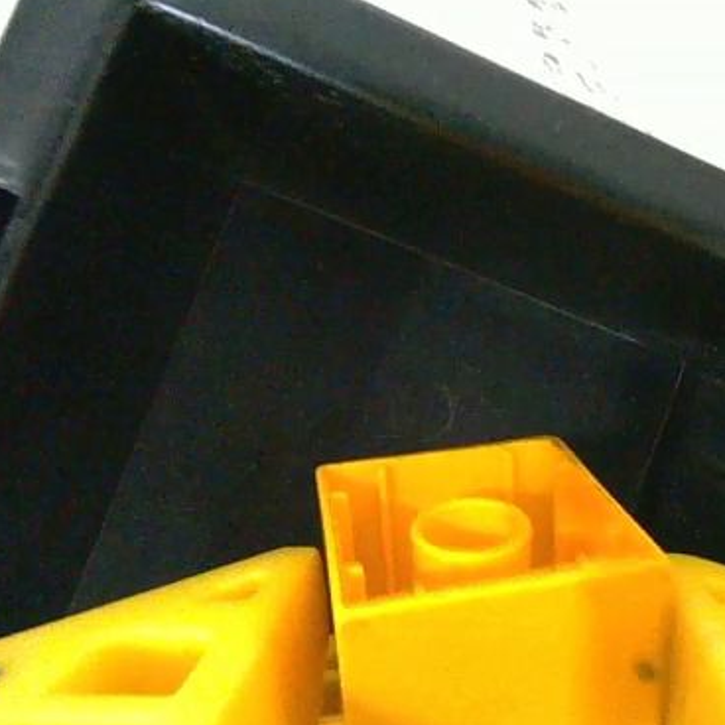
Operator: Is the yellow lego at pixel <491, 613> less than 0.29 inches from the gripper's fingertips? (Y/N)
Robot: N
